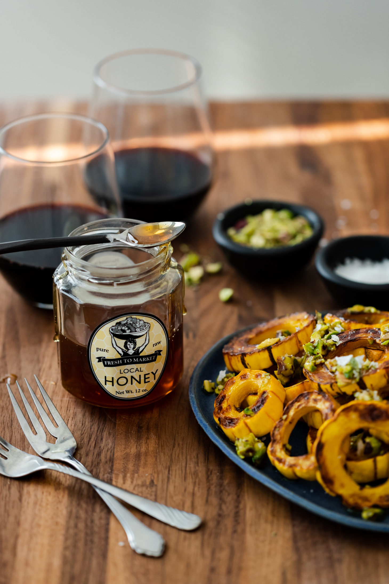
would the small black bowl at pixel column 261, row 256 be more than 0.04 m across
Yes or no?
Yes
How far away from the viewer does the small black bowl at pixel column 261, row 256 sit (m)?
0.610 m from the camera.
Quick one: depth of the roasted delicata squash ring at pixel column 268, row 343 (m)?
The roasted delicata squash ring at pixel column 268, row 343 sits about 0.515 m away.
